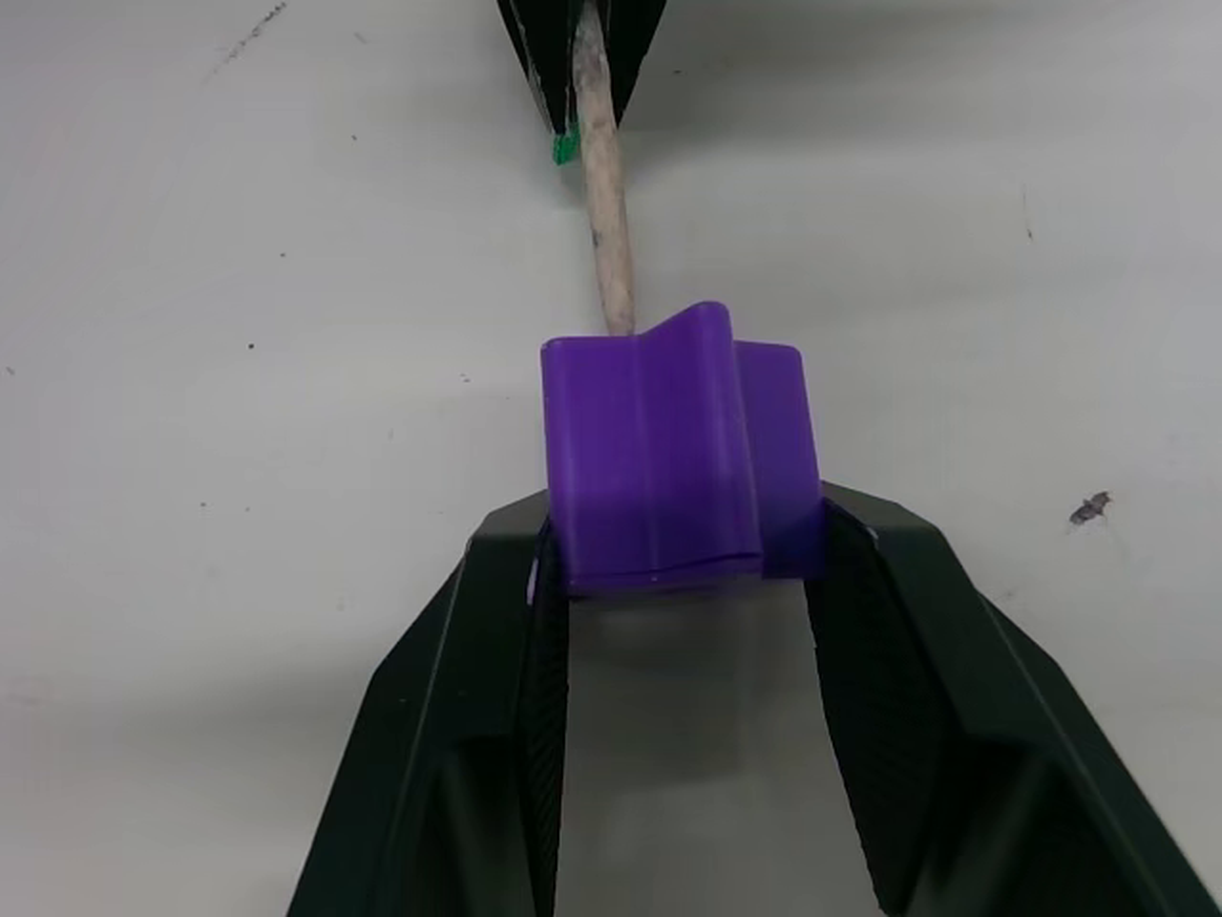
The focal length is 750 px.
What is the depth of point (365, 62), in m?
0.128
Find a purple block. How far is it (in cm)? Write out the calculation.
Position in the image: (680, 444)
Endpoints: (672, 320), (691, 583)
Span in pixels = √((691 - 672)² + (583 - 320)²) = 264 px
True span ≈ 2.9 cm
Distance from the camera = focal length × true span / span in pixels = 750 × 2.9 / 264 = 8.2 cm
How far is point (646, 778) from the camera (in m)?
0.093
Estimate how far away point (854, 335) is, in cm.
11.5
